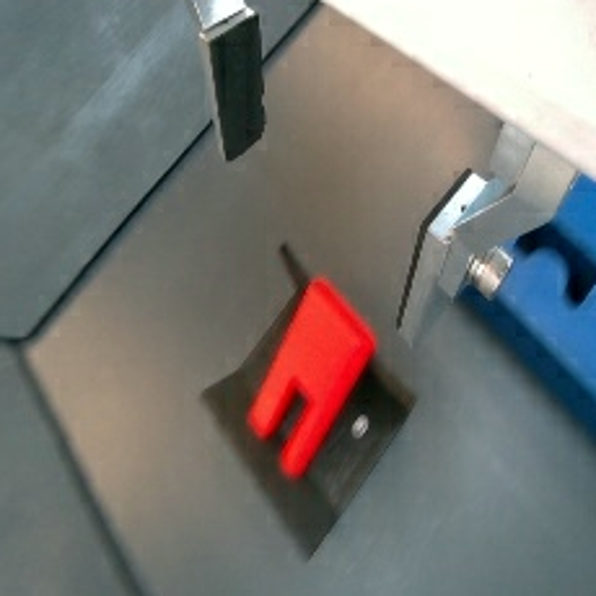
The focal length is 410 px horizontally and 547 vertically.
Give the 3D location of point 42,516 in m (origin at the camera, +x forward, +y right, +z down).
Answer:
(0.319, -0.202, 0.130)

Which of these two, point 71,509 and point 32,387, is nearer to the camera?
point 71,509

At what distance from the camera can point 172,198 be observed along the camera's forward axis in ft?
1.32

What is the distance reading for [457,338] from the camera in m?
0.32

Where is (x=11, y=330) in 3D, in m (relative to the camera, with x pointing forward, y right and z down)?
(0.383, -0.272, 0.023)

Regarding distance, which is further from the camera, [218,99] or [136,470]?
[136,470]

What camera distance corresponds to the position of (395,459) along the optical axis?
30.9 centimetres

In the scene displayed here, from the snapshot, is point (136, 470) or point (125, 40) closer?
point (136, 470)

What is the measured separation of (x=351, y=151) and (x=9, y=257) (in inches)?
12.83

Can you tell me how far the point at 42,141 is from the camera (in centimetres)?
36.4

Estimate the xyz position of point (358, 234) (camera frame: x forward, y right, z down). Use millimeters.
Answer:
(359, 54, -42)

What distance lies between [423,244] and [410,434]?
0.22m

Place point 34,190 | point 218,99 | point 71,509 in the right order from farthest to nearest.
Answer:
point 34,190 → point 71,509 → point 218,99

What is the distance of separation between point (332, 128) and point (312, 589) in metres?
0.30

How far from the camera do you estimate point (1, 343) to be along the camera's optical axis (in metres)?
0.39

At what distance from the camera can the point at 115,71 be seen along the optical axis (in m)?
0.37

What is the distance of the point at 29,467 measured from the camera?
0.34m

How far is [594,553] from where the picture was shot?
27.2cm

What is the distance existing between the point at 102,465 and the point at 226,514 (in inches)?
4.66

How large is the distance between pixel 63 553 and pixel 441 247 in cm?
33.7

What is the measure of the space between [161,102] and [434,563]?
1.250ft

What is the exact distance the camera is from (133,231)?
0.40 metres

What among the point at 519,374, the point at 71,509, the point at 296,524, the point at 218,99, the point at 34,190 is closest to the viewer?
the point at 218,99
